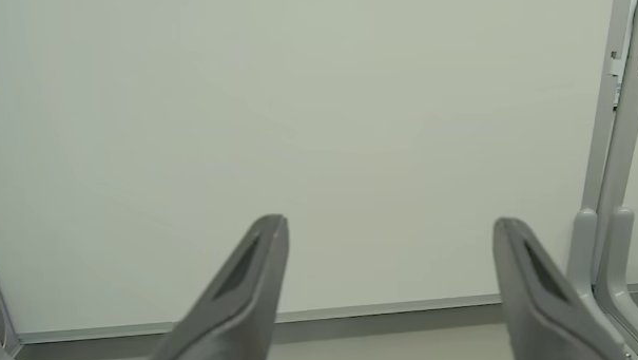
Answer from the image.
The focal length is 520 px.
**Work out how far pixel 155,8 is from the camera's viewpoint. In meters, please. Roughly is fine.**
Roughly 0.70 m

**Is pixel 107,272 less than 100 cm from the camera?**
Yes

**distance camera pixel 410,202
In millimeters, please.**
Roughly 814 mm

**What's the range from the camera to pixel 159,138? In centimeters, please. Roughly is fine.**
Roughly 76 cm

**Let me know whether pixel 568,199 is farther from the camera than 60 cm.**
Yes

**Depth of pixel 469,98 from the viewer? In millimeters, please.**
Roughly 761 mm

